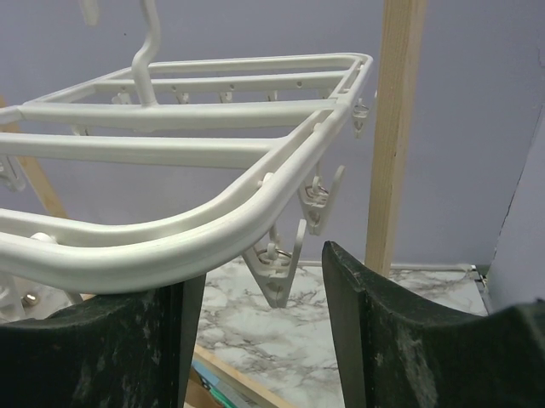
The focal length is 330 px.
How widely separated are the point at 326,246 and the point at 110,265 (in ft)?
0.270

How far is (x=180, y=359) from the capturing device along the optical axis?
0.357ft

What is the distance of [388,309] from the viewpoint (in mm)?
71

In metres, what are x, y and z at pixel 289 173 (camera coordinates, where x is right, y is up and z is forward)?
(0.006, 0.012, 0.125)

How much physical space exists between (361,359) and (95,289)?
7.0cm

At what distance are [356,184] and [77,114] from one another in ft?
1.584

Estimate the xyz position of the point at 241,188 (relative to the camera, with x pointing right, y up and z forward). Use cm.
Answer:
(-1.1, 0.6, 11.3)

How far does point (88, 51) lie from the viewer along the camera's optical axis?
55.0 cm

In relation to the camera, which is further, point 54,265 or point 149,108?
point 149,108

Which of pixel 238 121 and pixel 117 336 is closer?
pixel 117 336

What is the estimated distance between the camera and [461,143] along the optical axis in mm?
556

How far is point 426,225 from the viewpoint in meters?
0.664

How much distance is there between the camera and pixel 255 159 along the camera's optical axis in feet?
0.540

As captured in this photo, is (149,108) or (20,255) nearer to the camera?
(20,255)

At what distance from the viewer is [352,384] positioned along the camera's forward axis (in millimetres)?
91

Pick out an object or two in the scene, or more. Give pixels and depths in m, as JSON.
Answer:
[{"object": "wooden post", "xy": [396, 128], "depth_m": 0.159}]

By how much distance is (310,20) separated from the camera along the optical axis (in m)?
0.481

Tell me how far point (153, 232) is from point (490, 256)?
2.513 feet
